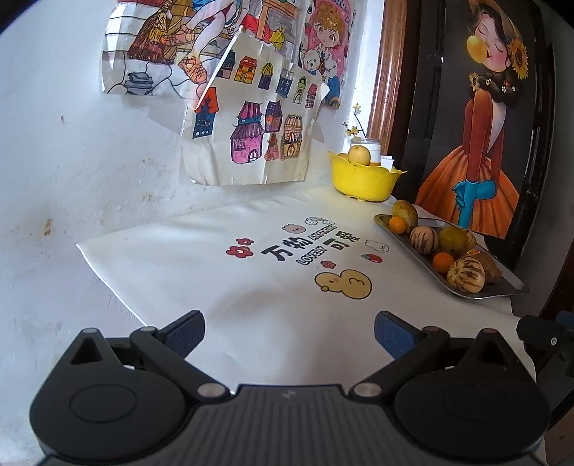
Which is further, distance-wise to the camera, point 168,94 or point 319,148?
point 319,148

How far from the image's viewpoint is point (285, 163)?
0.554 metres

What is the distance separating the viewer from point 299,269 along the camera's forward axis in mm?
294

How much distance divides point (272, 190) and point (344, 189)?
8.23 inches

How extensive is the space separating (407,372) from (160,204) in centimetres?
36.8

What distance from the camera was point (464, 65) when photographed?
713 millimetres

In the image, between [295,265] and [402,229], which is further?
[402,229]

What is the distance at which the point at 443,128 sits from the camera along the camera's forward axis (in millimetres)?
842

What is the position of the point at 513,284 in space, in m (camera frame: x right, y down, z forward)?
(0.375, 0.060, 0.325)

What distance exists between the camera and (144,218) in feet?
1.078

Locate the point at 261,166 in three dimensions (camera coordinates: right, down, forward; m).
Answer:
(-0.053, -0.156, 0.487)

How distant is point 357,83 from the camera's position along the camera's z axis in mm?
695

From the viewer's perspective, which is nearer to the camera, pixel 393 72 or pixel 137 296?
pixel 137 296

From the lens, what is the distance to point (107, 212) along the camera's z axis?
27.6 centimetres

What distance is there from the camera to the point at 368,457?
3.5cm

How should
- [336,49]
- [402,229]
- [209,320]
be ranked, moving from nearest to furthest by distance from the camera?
1. [209,320]
2. [402,229]
3. [336,49]

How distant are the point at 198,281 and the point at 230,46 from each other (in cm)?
31.1

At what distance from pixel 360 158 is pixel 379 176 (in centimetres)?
6.7

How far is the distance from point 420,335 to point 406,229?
43.4cm

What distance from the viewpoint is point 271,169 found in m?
0.516

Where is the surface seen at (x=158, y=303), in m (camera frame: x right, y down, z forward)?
(-0.109, 0.046, 0.199)

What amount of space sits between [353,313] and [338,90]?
64.9 centimetres

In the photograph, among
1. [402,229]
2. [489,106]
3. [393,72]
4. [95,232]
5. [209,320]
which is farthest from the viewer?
[489,106]
